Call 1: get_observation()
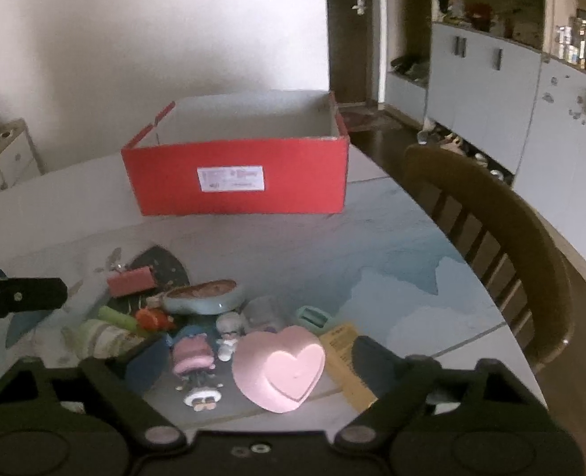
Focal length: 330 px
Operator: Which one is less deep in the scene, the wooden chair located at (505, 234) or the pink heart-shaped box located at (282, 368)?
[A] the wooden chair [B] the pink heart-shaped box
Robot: [B] the pink heart-shaped box
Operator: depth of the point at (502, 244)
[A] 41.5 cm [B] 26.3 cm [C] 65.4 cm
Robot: [A] 41.5 cm
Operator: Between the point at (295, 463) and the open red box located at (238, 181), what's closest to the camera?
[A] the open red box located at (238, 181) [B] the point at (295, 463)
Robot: [B] the point at (295, 463)
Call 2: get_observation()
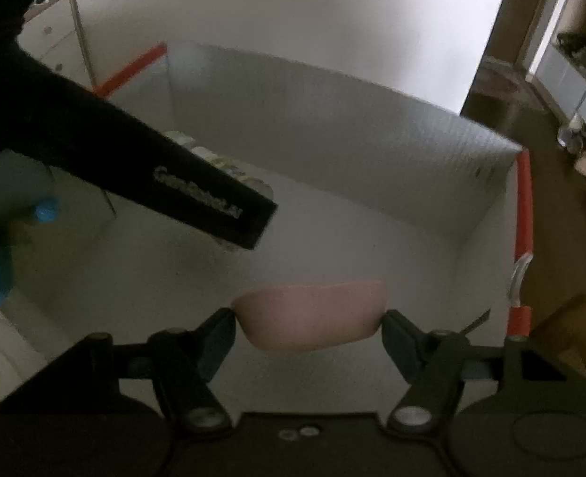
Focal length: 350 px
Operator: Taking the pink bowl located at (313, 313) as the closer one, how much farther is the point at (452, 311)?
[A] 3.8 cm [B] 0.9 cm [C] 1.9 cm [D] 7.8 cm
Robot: [D] 7.8 cm
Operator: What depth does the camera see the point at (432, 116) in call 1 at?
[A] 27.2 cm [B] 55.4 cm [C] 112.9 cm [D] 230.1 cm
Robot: [D] 230.1 cm
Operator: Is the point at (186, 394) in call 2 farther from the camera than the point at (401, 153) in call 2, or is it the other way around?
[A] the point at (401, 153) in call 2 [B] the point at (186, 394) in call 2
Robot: [A] the point at (401, 153) in call 2
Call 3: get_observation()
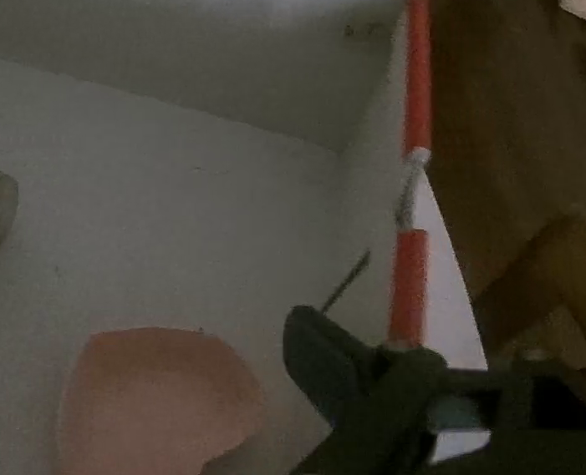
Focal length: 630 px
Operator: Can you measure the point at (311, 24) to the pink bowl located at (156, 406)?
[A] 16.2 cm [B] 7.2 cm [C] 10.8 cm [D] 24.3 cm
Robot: [A] 16.2 cm
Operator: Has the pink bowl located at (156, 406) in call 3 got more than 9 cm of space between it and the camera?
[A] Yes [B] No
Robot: [A] Yes
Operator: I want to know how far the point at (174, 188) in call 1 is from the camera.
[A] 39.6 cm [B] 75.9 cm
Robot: [A] 39.6 cm
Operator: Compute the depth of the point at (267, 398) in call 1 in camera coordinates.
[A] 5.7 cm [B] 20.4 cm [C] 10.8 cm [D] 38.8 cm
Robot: [B] 20.4 cm
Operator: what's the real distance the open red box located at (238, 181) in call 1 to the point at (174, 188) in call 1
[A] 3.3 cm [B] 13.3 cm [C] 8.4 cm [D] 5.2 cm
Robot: [C] 8.4 cm
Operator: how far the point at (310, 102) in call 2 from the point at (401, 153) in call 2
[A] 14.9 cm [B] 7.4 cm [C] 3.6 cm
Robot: [B] 7.4 cm
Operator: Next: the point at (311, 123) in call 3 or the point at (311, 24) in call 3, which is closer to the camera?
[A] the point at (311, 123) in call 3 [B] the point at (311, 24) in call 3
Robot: [B] the point at (311, 24) in call 3
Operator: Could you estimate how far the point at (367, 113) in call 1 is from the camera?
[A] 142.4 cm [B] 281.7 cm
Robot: [B] 281.7 cm
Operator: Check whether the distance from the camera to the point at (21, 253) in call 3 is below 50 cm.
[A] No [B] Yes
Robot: [B] Yes
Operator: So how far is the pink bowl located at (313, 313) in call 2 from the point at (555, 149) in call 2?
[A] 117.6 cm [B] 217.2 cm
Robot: [B] 217.2 cm
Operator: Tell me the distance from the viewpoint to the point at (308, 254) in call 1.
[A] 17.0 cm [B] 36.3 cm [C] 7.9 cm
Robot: [B] 36.3 cm
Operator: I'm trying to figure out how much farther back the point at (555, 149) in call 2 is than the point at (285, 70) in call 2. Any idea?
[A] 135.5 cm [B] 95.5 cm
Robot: [A] 135.5 cm
